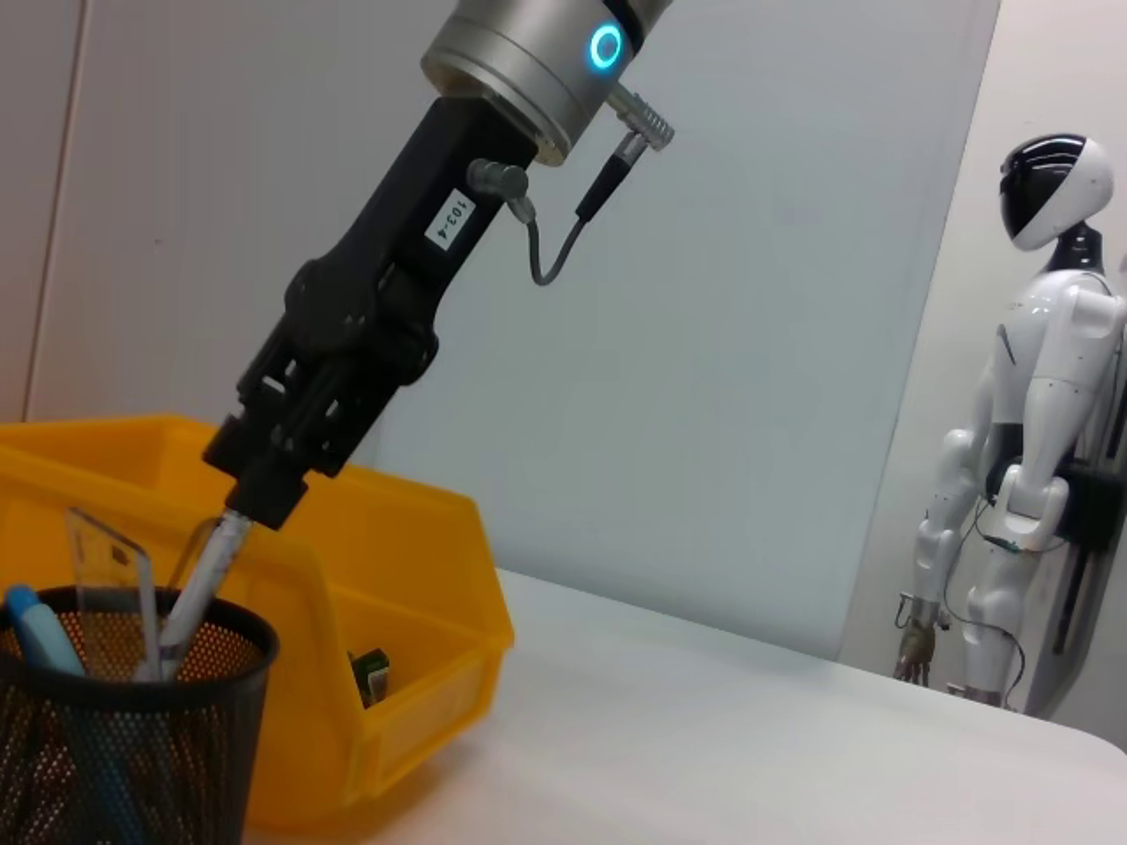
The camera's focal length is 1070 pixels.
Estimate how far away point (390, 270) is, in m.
0.36
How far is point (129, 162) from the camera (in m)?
0.55
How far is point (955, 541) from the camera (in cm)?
237.0
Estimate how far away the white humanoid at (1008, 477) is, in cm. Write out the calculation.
Physical span: about 97.2 cm
Edges: (966, 662), (1088, 139)
Span in pixels = sqrt((1088 - 966)^2 + (662 - 139)^2) = 537 px
Distance from the camera = focal length * physical span / span in pixels = 1070 * 97.2 / 537 = 193.7 cm
